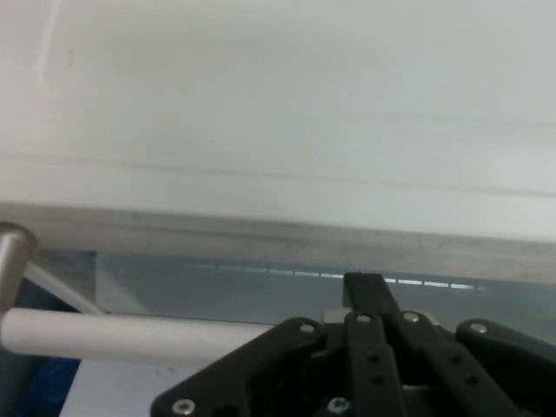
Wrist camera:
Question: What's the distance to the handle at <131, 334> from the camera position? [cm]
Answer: 21.7 cm

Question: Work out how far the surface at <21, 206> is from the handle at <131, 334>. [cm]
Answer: 7.3 cm

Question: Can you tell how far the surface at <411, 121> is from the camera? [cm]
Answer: 24.3 cm

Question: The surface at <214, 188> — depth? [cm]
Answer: 23.1 cm

